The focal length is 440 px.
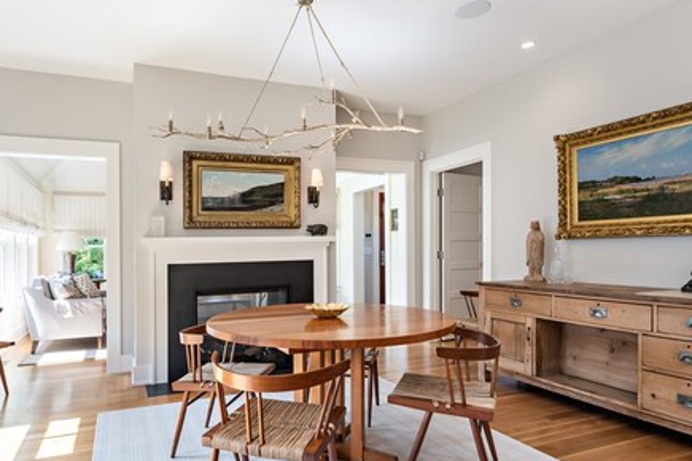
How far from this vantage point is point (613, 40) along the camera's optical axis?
3727mm

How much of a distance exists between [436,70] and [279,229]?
2127 mm

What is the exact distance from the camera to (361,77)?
4.37 metres

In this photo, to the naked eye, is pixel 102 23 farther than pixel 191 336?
Yes

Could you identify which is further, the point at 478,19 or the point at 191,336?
the point at 478,19

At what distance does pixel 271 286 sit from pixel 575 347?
257 centimetres

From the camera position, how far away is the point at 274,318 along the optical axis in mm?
2369

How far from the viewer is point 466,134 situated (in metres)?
5.10

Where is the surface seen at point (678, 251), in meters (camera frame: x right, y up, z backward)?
(2.20, -0.15, -3.29)

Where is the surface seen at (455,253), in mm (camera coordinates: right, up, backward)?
(1325, -301, -5709)

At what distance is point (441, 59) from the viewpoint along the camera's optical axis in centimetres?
410

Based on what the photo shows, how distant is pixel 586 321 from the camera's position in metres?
3.16

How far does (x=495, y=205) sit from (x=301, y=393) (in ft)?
9.88

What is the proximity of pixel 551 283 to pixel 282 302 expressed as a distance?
2336mm

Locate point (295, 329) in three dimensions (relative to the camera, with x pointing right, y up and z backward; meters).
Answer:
(-0.25, -0.48, -2.05)

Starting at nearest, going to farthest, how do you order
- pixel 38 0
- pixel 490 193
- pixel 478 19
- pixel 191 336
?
pixel 191 336 → pixel 38 0 → pixel 478 19 → pixel 490 193

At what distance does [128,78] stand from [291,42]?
173 centimetres

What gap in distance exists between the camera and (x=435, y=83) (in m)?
4.67

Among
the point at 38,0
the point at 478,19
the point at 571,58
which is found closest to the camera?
the point at 38,0

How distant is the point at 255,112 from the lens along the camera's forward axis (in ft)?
13.9

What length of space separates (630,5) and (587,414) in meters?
2.85

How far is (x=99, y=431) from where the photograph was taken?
2.55 meters

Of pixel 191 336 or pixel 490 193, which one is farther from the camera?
pixel 490 193
